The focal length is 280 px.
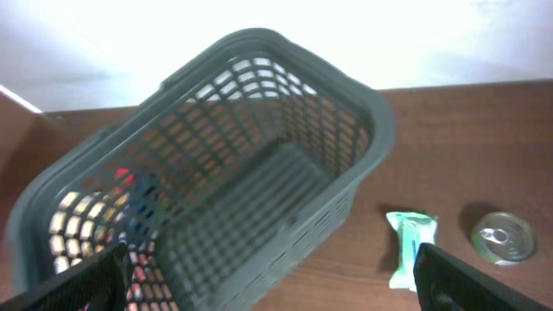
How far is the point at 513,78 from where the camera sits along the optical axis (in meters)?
0.566

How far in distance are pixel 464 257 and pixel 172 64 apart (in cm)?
70.8

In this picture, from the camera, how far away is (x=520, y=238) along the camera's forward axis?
41.2cm

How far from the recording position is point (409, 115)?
59.3 centimetres

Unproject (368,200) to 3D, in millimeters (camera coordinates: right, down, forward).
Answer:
(178, 86, 528)

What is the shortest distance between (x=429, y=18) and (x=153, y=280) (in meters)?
0.680

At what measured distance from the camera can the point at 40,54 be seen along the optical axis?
70.9 cm

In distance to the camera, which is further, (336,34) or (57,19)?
(57,19)

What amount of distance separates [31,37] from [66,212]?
1.715 feet

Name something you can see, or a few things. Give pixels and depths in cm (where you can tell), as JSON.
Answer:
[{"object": "tin can", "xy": [504, 239], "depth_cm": 41.7}, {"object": "green-white packet", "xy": [411, 250]}]

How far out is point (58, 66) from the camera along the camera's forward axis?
0.740 metres

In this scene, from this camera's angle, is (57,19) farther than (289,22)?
Yes

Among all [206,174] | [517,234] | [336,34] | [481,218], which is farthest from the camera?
[206,174]

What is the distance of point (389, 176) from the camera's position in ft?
1.772

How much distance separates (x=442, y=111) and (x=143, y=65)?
2.279 feet

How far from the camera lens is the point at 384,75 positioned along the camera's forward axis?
23.96 inches

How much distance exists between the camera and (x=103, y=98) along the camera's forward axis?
841 millimetres

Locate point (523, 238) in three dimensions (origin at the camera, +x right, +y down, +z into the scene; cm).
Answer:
(37.0, 12.3, 41.2)
